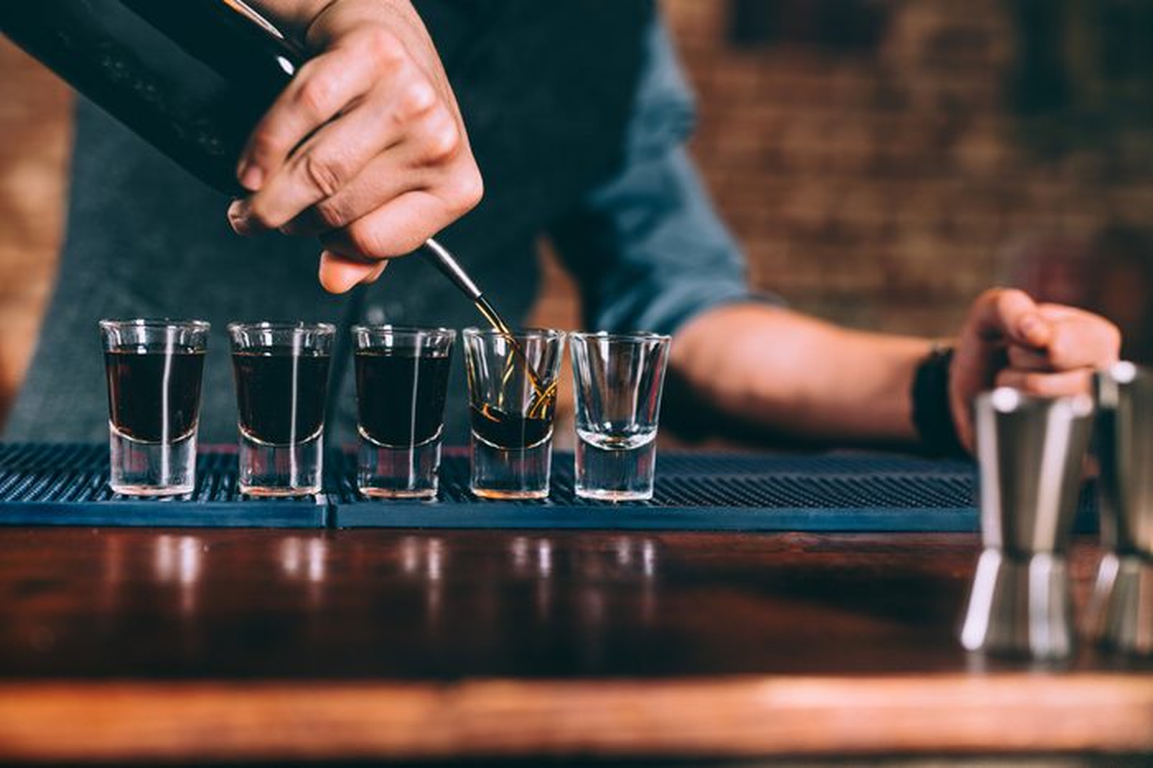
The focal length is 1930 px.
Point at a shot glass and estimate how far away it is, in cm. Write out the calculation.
Pixel: (154, 402)
Endpoints: (152, 495), (155, 320)
Size in the image = √((155 - 152)² + (495 - 320)²) = 175 px
True size ≈ 7.3 cm
Distance = focal length · true size / size in the image = 1930 · 7.3 / 175 = 80.5 cm
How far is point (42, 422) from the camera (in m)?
1.208
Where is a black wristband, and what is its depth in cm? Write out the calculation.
Pixel: (934, 404)
Endpoints: (934, 345), (939, 455)
Size in the image = √((939 - 934)² + (455 - 345)²) = 110 px
True size ≈ 5.8 cm
Distance = focal length · true size / size in the image = 1930 · 5.8 / 110 = 101.8 cm
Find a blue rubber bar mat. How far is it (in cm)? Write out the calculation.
Pixel: (710, 498)
Endpoints: (335, 505), (1092, 491)
Size in the image = √((1092 - 335)² + (505 - 491)²) = 757 px
True size ≈ 33.7 cm
Distance = focal length · true size / size in the image = 1930 · 33.7 / 757 = 85.9 cm
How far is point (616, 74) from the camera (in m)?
1.300
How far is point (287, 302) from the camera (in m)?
1.223
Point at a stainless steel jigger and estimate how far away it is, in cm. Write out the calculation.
Pixel: (1026, 523)
Endpoints: (1017, 651), (1036, 398)
Size in the image = √((1036 - 1017)² + (651 - 398)²) = 254 px
True size ≈ 8.6 cm
Distance = focal length · true size / size in the image = 1930 · 8.6 / 254 = 65.3 cm
